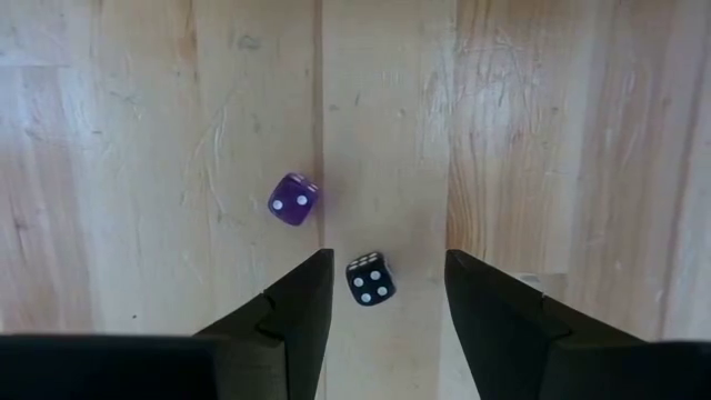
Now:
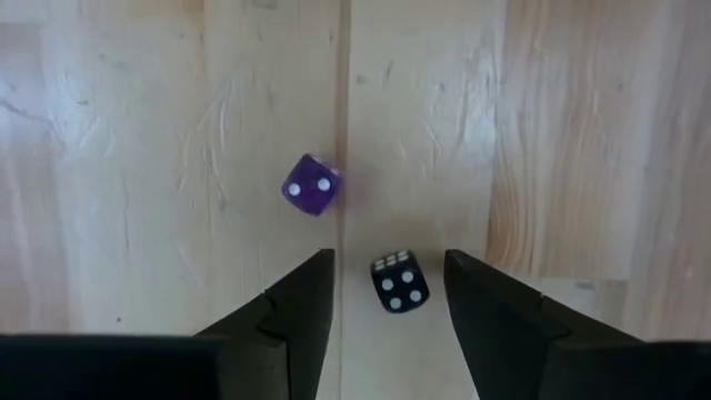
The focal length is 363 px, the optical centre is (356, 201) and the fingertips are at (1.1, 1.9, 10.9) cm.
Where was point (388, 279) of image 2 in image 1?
[359, 277]
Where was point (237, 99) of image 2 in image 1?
[228, 126]
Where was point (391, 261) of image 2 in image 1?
[363, 262]
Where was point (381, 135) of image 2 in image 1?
[352, 154]
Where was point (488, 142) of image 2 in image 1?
[443, 158]
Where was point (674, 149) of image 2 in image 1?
[602, 162]
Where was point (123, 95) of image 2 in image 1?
[131, 125]
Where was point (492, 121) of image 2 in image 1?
[447, 140]
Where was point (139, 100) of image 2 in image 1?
[144, 129]
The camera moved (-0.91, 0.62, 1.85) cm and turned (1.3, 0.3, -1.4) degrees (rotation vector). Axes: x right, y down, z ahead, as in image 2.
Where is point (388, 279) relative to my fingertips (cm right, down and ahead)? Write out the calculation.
Match in image 1: (359, 277)
Lens distortion: small
With the camera's turn undone = (359, 277) rotated by (-1.3, -0.3, 1.4) degrees = (355, 286)
Disparity in x = 355 - 388 = -33 px
Pixels from centre = 355 - 356 = -1 px
Depth = (focal length * move right - pixels from centre * move ahead) / disparity = (363 * (-0.91) - (-1) * 1.85) / (-33) = (-330.33 - (-1.85)) / (-33) = -328.48 / (-33) = 10.0 cm
Right of the camera = (x - centre x) * depth / focal length = (388 - 356) * 10.0 / 363 = 0.9 cm
Down from the camera = (y - centre y) * depth / focal length = (279 - 201) * 10.0 / 363 = 2.1 cm
From the fingertips = (right, down, depth) - fingertips = (0.9, 2.1, 10.0) - (1.1, 1.9, 10.9) = (-0.2, 0.2, -0.9) cm
Would the fingertips close on that exact spot? yes
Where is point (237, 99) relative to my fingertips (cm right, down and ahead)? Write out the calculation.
Match in image 1: (228, 126)
Lens distortion: small
With the camera's turn undone = (228, 126) rotated by (-1.3, -0.3, 1.4) degrees = (228, 131)
Disparity in y = 131 - 99 = 32 px
Pixels from centre = 131 - 201 = -70 px
Depth = (focal length * move down - pixels from centre * move ahead) / disparity = (363 * 0.62 - (-70) * 1.85) / 32 = (225.06 - (-129.5)) / 32 = 354.56 / 32 = 11.1 cm
Right of the camera = (x - centre x) * depth / focal length = (237 - 356) * 11.1 / 363 = -3.6 cm
Down from the camera = (y - centre y) * depth / focal length = (99 - 201) * 11.1 / 363 = -3.1 cm
From the fingertips = (right, down, depth) - fingertips = (-3.6, -3.1, 11.1) - (1.1, 1.9, 10.9) = (-4.7, -5.0, 0.2) cm
Would the fingertips close on that exact spot? no
